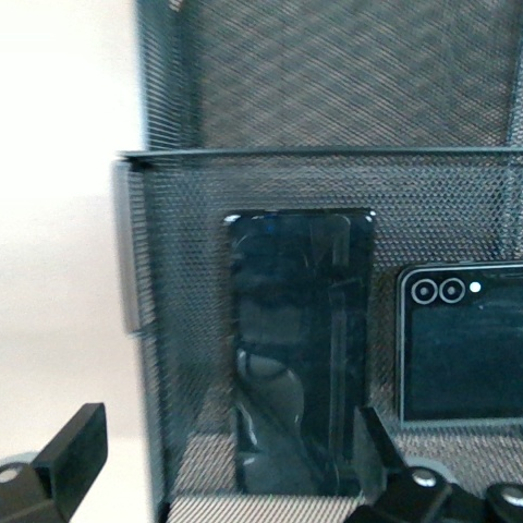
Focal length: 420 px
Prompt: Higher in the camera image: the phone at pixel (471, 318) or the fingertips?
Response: the phone at pixel (471, 318)

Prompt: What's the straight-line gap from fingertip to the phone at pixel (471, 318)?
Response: approx. 12.4 cm

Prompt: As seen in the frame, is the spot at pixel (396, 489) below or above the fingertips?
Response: below

